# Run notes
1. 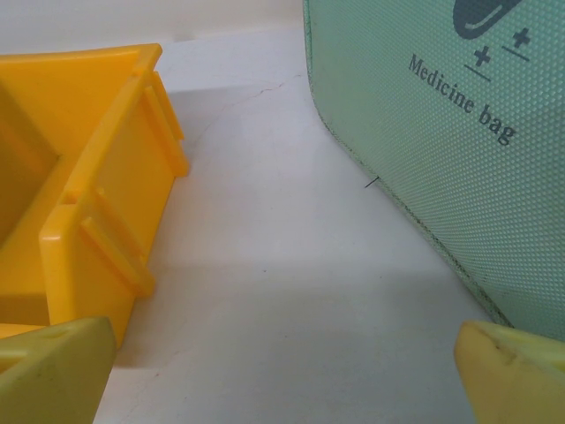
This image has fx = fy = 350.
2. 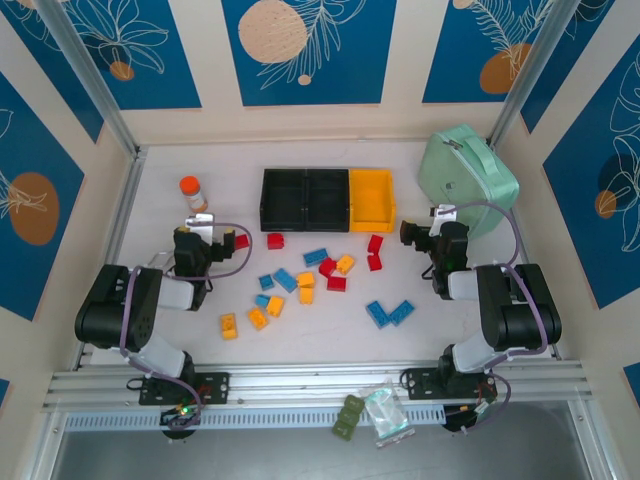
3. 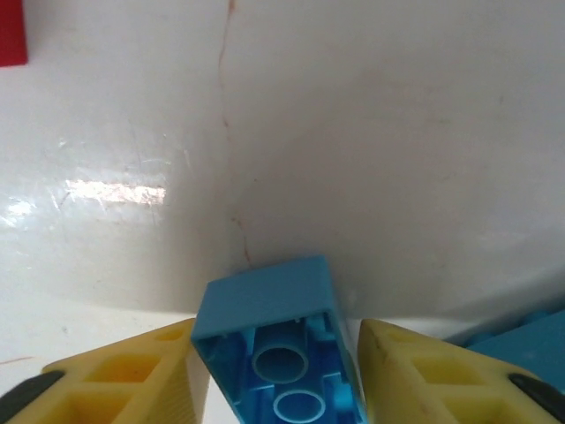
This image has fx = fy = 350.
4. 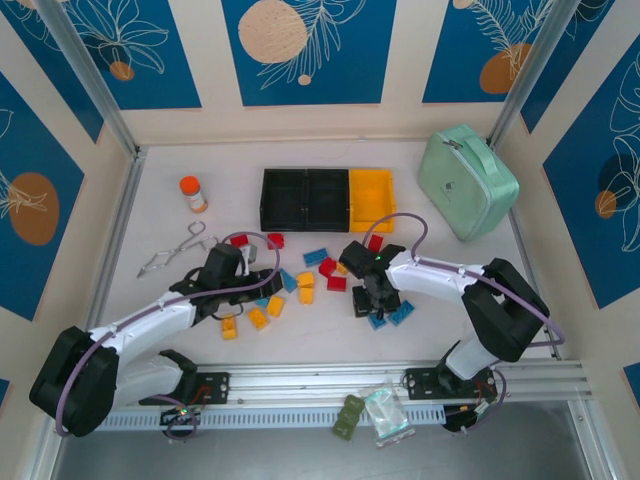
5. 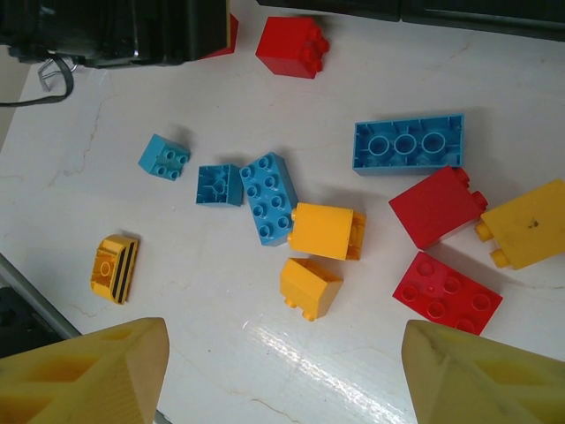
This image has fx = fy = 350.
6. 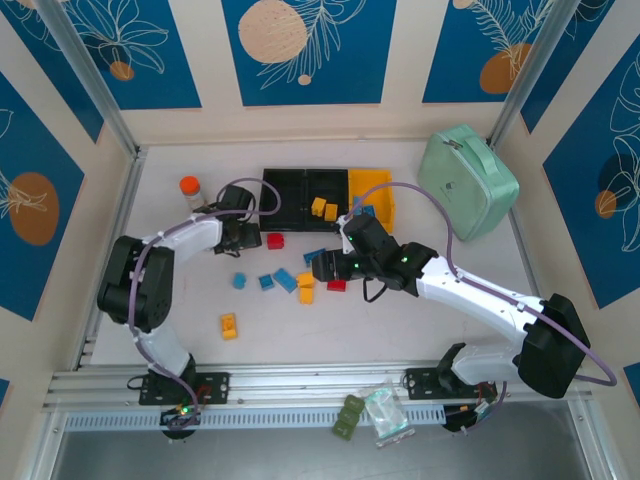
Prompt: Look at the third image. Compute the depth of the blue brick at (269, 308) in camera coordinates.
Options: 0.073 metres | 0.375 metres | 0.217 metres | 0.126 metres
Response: 0.073 metres

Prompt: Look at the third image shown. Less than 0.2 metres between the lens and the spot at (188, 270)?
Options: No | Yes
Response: Yes

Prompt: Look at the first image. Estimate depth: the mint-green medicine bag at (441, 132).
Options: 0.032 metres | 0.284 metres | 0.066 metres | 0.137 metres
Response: 0.137 metres

